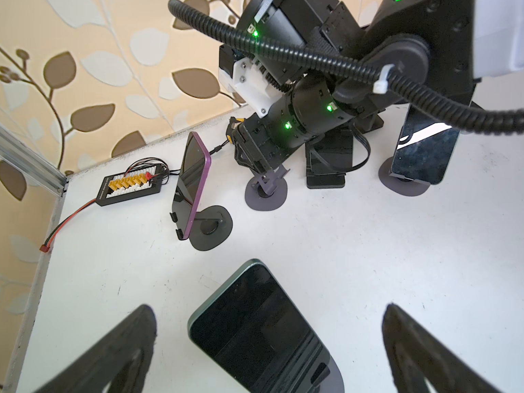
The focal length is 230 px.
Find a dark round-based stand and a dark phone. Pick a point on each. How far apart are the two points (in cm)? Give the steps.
Dark round-based stand: pixel (212, 222), depth ≈ 41.9 cm
Dark phone: pixel (248, 326), depth ≈ 18.1 cm
Difference across the image ≈ 9.8 cm
Depth difference = 41.9 - 18.1 = 23.8 cm
Total distance = √(difference across the image² + depth difference²) = √(9.8² + 23.8²) = 25.7 cm
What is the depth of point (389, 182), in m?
0.408
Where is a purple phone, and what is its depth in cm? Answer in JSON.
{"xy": [196, 163], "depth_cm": 30.9}
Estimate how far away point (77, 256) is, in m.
0.437
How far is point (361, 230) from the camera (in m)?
0.369
